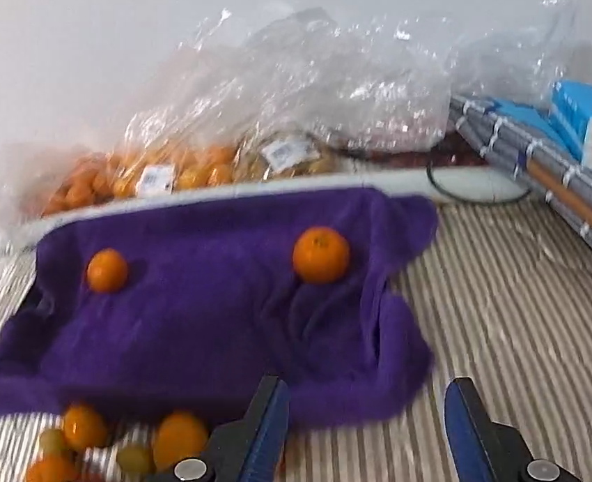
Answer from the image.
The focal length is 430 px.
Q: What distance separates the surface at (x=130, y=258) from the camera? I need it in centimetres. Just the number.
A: 40.8
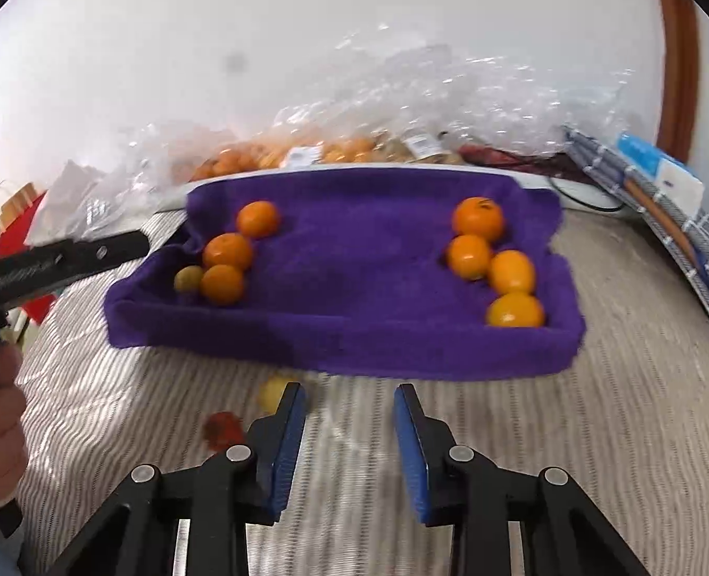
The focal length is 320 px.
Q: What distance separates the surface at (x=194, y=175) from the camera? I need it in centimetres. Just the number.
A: 37.3
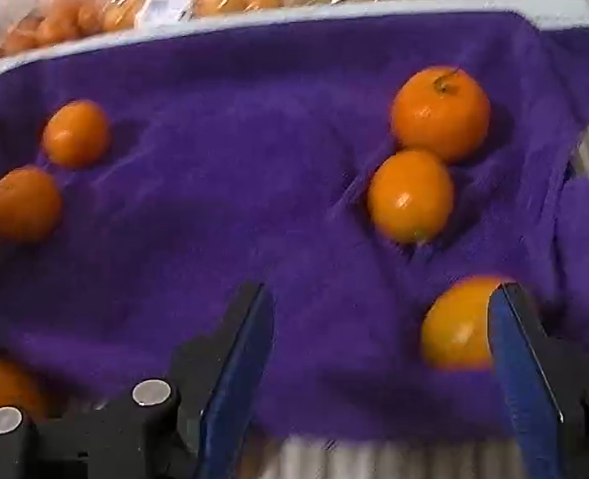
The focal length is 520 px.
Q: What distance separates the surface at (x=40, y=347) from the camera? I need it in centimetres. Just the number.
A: 16.5
